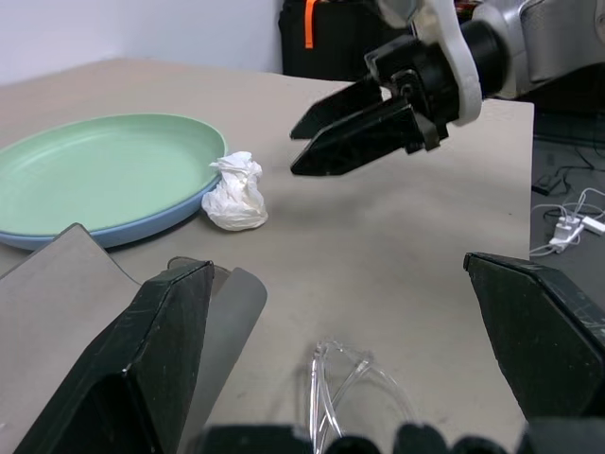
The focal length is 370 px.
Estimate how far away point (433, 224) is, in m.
0.281
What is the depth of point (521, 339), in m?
0.079
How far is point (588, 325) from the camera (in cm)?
6.2
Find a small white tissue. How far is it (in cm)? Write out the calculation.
Position in the image: (233, 205)
Edges: (204, 195), (257, 188)
Size in the image = √((257 - 204)² + (195 - 188)²) = 53 px
Actual size ≈ 4.0 cm
Depth = focal length · actual size / size in the image = 370 · 4.0 / 53 = 27.9 cm
